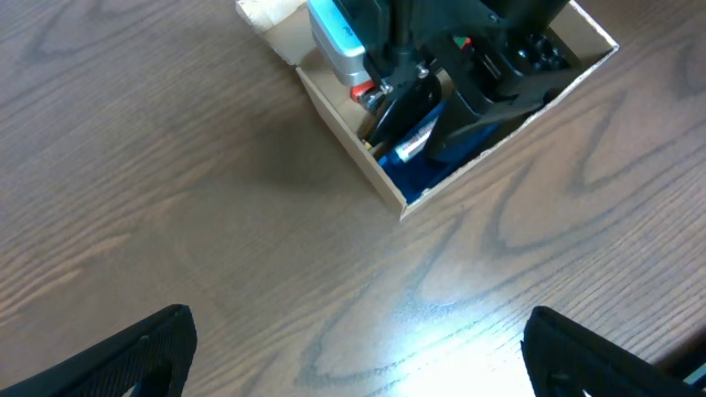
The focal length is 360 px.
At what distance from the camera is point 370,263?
337 millimetres

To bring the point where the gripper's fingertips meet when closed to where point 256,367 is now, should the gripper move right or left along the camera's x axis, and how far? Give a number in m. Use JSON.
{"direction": "left", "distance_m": 0.091}

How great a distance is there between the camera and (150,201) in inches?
14.43

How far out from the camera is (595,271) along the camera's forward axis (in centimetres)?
31.8

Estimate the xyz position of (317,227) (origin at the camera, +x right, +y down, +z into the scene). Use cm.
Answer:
(-3.7, 2.8, 34.6)

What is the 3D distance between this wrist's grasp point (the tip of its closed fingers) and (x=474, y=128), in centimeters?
14.9

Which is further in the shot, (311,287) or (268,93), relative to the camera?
(268,93)

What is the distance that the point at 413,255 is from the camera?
1.097ft

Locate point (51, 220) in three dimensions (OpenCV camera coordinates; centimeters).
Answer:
(-32.1, 2.2, 37.3)

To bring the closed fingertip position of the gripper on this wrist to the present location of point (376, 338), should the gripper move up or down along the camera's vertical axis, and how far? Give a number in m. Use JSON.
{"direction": "down", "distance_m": 0.092}

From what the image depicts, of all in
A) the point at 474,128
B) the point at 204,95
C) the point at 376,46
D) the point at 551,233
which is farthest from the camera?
the point at 204,95

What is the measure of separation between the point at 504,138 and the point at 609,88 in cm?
16.2

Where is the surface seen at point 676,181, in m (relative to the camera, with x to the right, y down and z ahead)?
(0.293, -0.016, 0.324)

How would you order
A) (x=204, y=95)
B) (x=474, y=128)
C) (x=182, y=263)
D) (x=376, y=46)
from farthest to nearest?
(x=204, y=95), (x=182, y=263), (x=474, y=128), (x=376, y=46)

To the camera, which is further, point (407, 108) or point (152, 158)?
point (152, 158)

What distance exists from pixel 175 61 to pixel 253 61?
8.8 cm

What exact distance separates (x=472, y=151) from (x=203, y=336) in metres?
0.299

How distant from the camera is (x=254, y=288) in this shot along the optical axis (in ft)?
1.123

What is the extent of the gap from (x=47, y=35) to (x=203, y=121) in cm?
22.8

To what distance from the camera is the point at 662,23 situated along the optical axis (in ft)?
1.146

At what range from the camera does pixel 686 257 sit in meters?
0.313

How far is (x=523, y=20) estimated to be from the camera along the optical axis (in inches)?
6.60

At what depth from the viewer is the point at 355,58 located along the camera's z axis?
0.165m

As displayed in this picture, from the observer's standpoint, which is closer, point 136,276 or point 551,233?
point 551,233

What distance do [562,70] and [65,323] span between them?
18.51 inches

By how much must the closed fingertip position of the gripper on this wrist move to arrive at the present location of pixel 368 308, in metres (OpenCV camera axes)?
(0.013, 0.067, 0.235)

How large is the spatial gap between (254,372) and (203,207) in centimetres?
16.5
